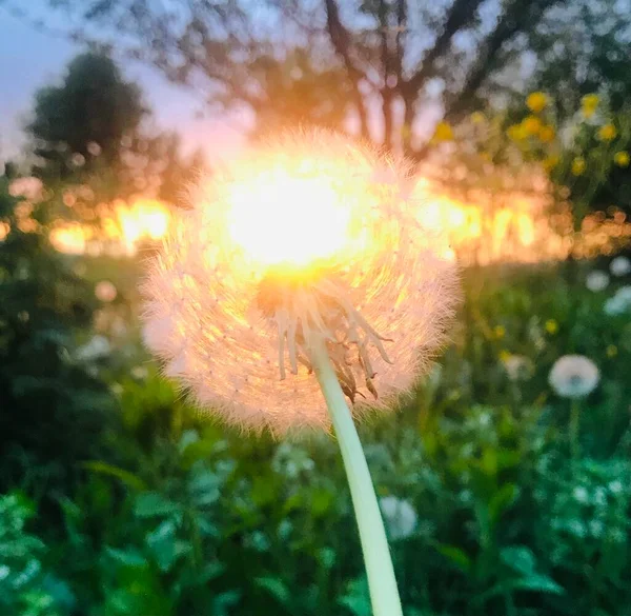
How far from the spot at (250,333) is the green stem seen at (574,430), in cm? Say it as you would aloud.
Forty-seven centimetres
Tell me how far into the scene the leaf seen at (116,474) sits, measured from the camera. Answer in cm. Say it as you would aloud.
Ninety-seven centimetres
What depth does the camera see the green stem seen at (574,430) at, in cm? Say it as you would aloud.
Ninety-seven centimetres
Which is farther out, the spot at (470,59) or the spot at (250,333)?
The spot at (470,59)
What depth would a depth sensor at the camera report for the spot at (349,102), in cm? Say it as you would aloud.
One hundred twenty-five centimetres
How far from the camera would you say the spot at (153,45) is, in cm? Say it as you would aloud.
One hundred forty centimetres
